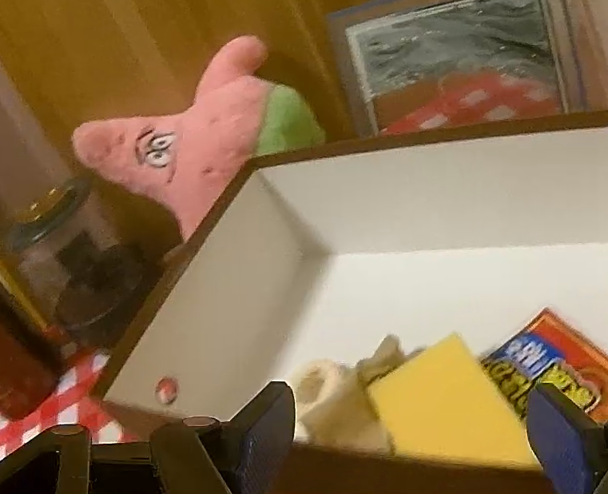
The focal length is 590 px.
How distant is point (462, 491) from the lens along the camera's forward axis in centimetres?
22.2

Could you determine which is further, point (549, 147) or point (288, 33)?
point (288, 33)

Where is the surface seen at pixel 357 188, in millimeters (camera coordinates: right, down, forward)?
(42, -46, 468)

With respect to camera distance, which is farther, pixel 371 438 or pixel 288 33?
pixel 288 33

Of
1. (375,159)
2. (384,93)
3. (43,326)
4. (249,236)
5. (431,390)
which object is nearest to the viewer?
(431,390)

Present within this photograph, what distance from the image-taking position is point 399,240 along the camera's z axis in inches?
19.34

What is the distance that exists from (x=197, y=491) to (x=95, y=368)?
1.844ft

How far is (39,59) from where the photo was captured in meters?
0.55

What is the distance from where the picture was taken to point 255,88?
0.55 metres

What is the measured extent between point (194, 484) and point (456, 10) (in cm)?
48.1

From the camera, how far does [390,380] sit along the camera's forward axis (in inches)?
14.26

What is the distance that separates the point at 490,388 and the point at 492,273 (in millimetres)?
134

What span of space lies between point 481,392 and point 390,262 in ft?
0.64

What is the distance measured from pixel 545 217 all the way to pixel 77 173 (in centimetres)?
47.4

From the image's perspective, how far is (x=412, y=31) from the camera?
0.50 metres

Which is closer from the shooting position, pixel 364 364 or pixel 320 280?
pixel 364 364

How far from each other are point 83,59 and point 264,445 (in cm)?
55.2

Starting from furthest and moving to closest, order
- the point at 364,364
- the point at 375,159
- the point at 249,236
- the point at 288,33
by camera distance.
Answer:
the point at 288,33
the point at 249,236
the point at 375,159
the point at 364,364

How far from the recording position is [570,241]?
41.2 cm

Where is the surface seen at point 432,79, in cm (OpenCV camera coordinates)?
(11.1, -14.9, 50.6)

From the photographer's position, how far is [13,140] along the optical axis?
4.577ft

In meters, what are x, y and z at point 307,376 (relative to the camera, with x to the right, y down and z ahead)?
(0.002, 0.094, 0.431)

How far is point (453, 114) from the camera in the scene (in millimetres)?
619
